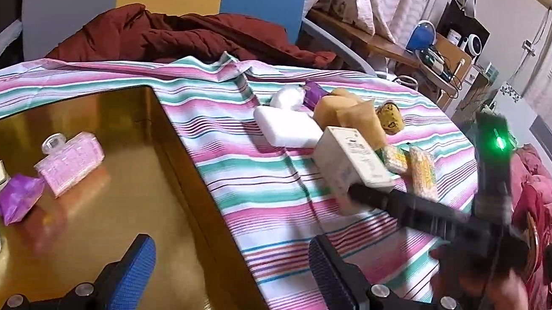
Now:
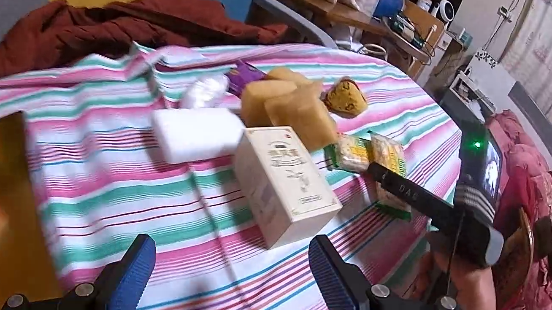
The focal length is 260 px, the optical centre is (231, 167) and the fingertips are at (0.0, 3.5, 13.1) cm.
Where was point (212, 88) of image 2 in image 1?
[295, 96]
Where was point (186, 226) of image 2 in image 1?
[286, 191]
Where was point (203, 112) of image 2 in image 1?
[292, 113]
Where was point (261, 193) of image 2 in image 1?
[340, 172]
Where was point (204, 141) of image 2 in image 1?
[296, 134]
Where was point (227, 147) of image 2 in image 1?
[310, 141]
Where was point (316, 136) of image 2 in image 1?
[371, 141]
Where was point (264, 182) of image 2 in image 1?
[344, 163]
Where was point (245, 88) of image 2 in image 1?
[321, 99]
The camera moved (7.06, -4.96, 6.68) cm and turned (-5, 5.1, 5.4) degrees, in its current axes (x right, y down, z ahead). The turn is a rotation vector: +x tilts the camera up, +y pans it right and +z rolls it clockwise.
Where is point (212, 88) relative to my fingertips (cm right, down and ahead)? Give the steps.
Match in image 1: (295, 96)
Lens distortion: too large to triangulate
Depth by eye ~ 28.7 cm
Right of the camera ~ -2.1 cm
Down from the camera ~ -9.0 cm
Offset = (right, down, depth) - fingertips = (-2.1, -9.0, 28.7) - (0.0, 3.5, 13.1) = (-2.1, -12.5, 15.6) cm
Between the fingers? no
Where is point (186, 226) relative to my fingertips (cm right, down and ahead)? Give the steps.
Match in image 1: (286, 191)
Lens distortion: small
Without the rotation = (286, 191) rotated by (5, -5.1, -5.4) degrees = (263, 164)
Shift in x = 263 - 186 = 77 px
Pixels from centre = 263 - 231 = 32 px
Depth = (focal length * move right - pixels from centre * move ahead) / shift = (260 * 7.06 - 32 * 6.68) / 77 = (1835.6 - 213.76) / 77 = 1621.84 / 77 = 21.1 cm
Right of the camera ~ -3.8 cm
Down from the camera ~ 5.0 cm
Offset = (right, down, depth) - fingertips = (-3.8, 5.0, 21.1) - (0.0, 3.5, 13.1) = (-3.8, 1.5, 8.0) cm
Between the fingers? no
